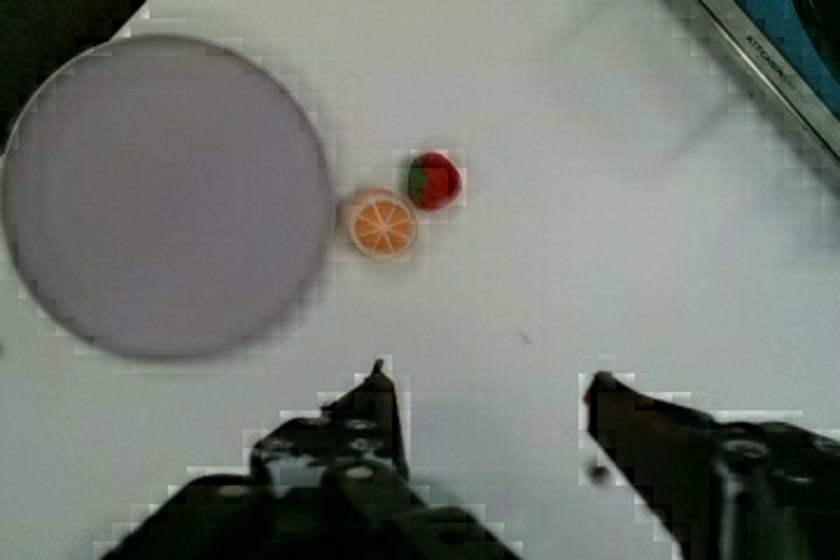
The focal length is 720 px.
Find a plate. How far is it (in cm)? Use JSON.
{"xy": [166, 194], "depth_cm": 52.5}
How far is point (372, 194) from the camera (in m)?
0.540
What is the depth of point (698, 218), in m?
0.552
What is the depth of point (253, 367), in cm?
53.8
